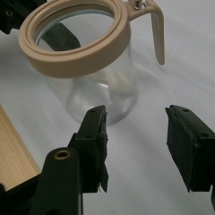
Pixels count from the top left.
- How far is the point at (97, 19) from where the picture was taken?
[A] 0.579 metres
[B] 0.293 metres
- B
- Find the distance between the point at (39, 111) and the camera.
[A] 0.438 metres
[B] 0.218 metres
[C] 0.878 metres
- B
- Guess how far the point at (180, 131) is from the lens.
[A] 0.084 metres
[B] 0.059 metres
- A
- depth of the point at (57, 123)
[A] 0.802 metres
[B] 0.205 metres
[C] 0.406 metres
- B
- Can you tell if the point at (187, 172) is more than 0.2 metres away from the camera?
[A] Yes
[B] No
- B
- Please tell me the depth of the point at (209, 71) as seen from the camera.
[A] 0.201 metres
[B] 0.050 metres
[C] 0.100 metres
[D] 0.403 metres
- A
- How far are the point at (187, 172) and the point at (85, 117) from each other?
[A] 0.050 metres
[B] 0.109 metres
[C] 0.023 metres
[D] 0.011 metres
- A
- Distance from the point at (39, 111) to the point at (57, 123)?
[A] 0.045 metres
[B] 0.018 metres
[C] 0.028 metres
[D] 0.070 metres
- C
